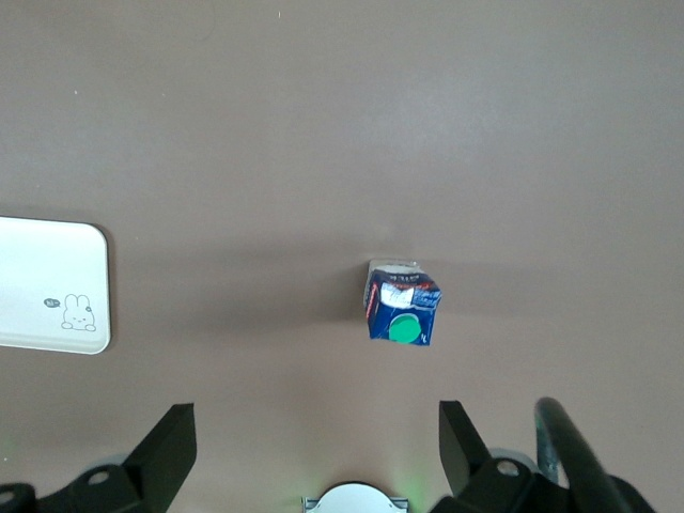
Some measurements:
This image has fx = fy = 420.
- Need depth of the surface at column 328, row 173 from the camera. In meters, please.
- Looks like 0.614 m.
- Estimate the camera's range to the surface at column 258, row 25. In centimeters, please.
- Around 57.8 cm.
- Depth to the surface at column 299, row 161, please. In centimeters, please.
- Close to 61.4 cm.
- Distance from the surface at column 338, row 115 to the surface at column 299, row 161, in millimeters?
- 87 mm or so.
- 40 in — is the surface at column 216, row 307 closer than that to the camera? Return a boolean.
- true
